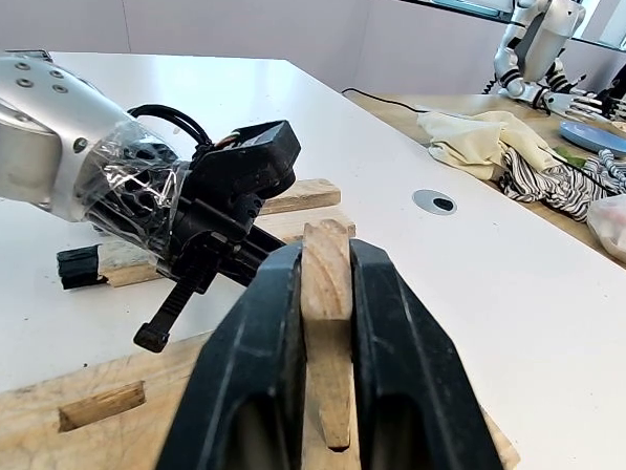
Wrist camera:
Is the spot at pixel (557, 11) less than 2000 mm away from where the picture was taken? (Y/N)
Y
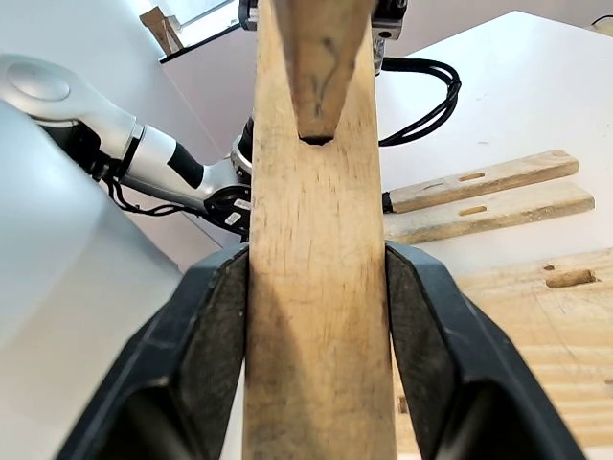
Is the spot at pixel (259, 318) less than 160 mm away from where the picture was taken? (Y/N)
Y
